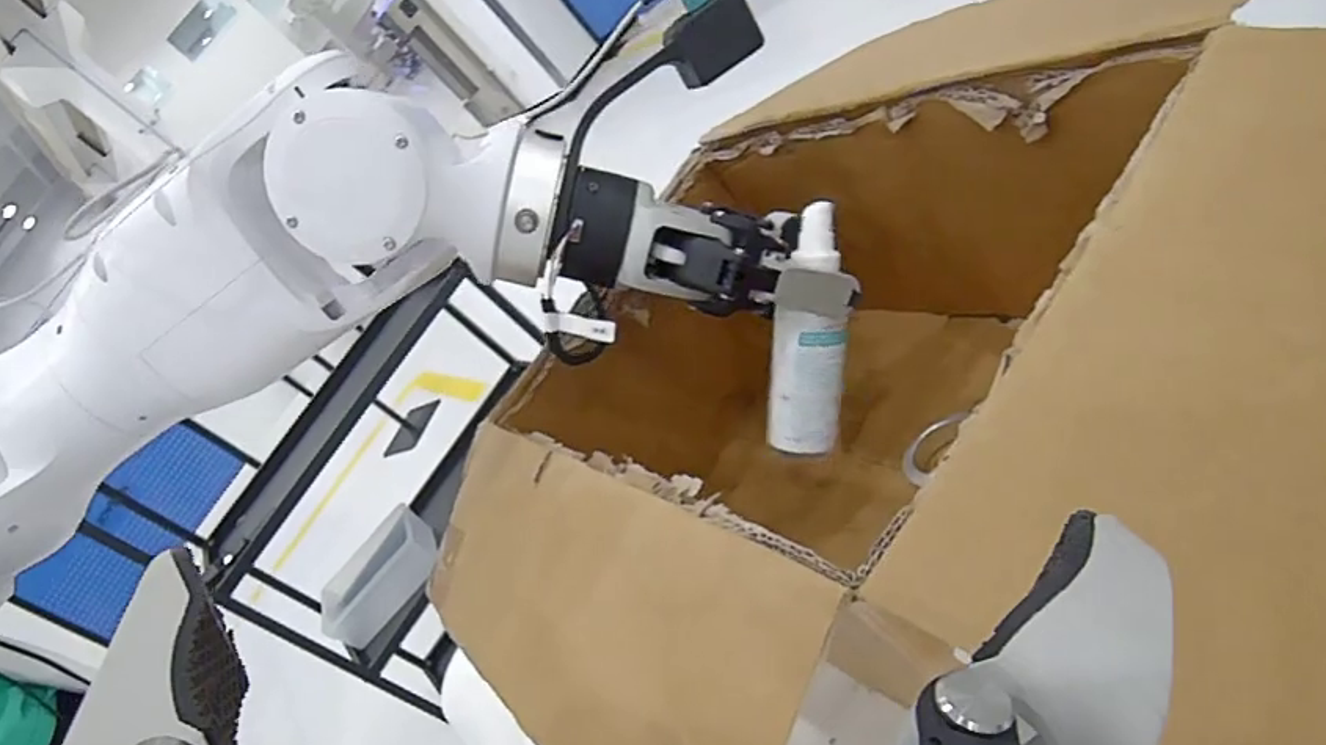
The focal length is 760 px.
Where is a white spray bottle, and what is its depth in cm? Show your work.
Pixel: (805, 342)
Edges: (772, 325), (848, 333)
Apparent size = √((848 − 772)² + (333 − 325)²) = 76 px
Physical size ≈ 4.0 cm
Depth = focal length × physical size / apparent size = 760 × 4.0 / 76 = 40.0 cm
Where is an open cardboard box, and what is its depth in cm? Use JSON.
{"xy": [1293, 348], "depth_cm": 17.4}
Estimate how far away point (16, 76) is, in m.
4.46
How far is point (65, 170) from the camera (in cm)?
493.0
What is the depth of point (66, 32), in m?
4.42
